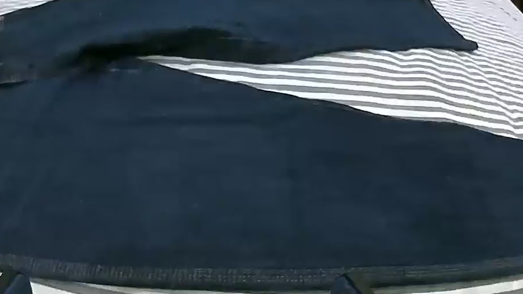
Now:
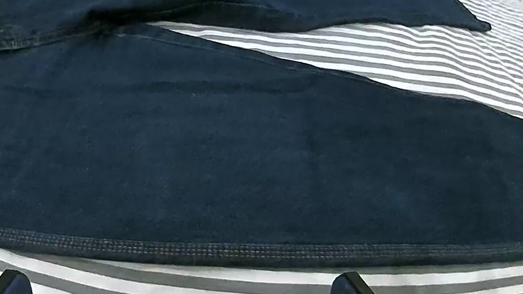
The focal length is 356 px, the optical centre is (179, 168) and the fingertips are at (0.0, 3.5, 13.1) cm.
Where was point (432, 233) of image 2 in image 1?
[411, 254]
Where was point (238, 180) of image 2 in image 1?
[222, 209]
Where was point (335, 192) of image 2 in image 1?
[316, 218]
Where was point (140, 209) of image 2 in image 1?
[132, 237]
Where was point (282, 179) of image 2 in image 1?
[265, 207]
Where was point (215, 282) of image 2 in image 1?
out of view
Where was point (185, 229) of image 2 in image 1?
[172, 255]
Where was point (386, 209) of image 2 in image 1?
[367, 232]
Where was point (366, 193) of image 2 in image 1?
[347, 218]
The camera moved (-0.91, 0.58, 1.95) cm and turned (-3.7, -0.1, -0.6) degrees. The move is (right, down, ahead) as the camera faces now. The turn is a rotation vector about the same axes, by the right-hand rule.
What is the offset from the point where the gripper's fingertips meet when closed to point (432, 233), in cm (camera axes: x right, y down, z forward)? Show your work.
Match in image 1: (411, 254)
Lens distortion: too large to triangulate
Depth by eye ≈ 23.3 cm
Right of the camera ≈ 20.7 cm
Down from the camera ≈ 5.3 cm
Offset = (right, down, depth) - fingertips = (20.7, 5.3, 23.3) - (0.0, 3.5, 13.1) = (20.7, 1.8, 10.2) cm
Between the fingers? no
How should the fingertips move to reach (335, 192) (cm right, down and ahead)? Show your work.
Match in image 1: (316, 218)
Lens distortion: too large to triangulate
Depth by eye ≈ 26.0 cm
Right of the camera ≈ 12.3 cm
Down from the camera ≈ 1.9 cm
Offset = (right, down, depth) - fingertips = (12.3, 1.9, 26.0) - (0.0, 3.5, 13.1) = (12.3, -1.6, 12.9) cm
Between the fingers? no
